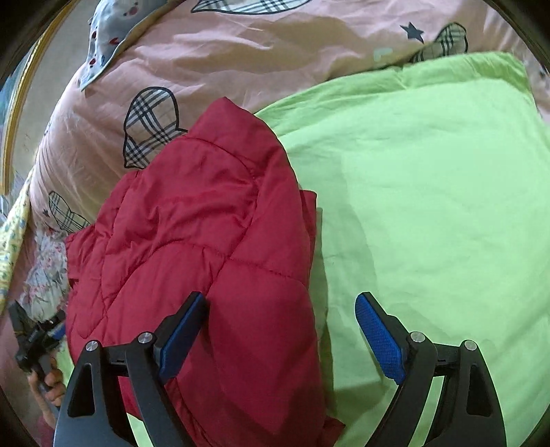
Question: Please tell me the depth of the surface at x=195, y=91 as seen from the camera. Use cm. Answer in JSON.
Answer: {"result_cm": 26.1}

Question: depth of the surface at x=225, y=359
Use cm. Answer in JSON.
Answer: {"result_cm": 9.3}

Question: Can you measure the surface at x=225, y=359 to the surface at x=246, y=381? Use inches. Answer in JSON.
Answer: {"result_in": 0.6}

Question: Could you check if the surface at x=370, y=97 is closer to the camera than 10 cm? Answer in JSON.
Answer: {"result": false}

